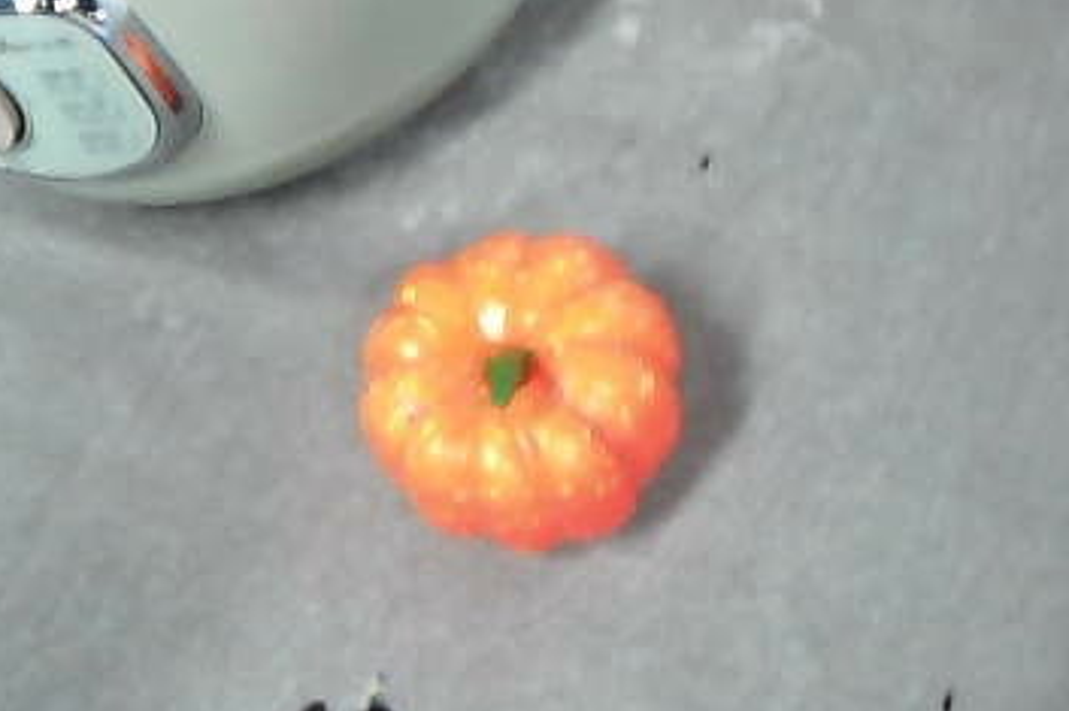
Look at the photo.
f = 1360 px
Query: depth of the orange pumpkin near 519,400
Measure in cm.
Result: 32.5cm from the camera.
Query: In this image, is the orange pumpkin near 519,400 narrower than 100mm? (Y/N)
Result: Y.
